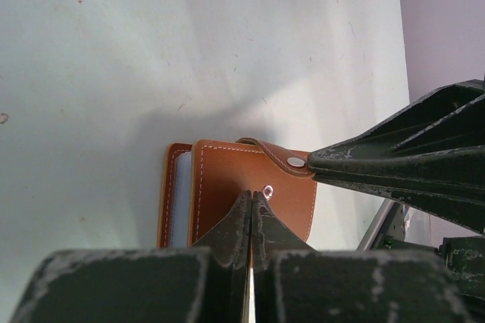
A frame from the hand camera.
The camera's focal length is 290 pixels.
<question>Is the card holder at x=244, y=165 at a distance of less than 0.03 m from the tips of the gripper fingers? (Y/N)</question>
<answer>Y</answer>
